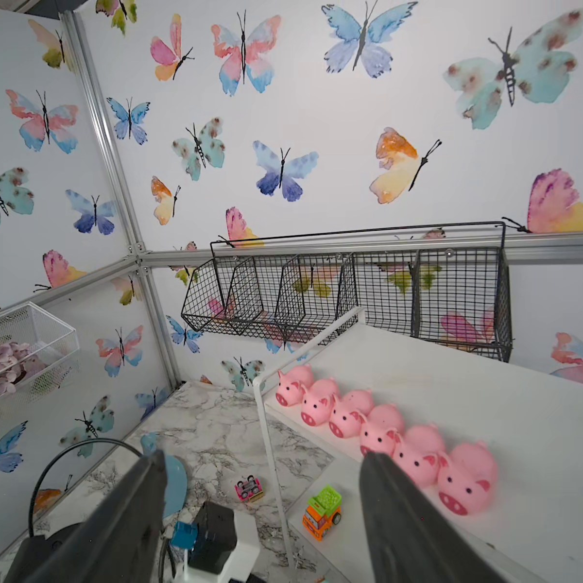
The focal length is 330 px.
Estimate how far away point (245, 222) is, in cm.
73.3
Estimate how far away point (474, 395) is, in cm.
31.2
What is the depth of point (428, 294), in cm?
59.4
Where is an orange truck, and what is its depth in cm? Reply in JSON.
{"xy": [321, 515], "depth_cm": 38.5}
